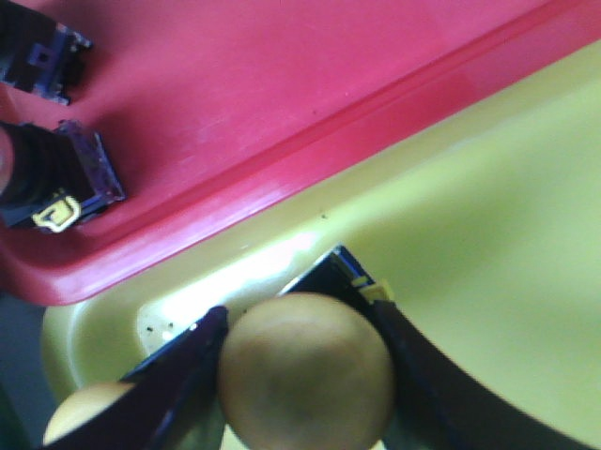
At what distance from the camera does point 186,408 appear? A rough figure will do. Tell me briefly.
7 centimetres from the camera.
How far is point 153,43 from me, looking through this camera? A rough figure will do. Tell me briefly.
Looks like 20 centimetres.
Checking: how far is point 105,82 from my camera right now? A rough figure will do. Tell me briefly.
Estimated at 20 centimetres.
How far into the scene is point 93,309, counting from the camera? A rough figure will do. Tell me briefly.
About 18 centimetres.
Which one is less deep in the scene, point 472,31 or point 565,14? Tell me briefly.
The closer one is point 565,14.
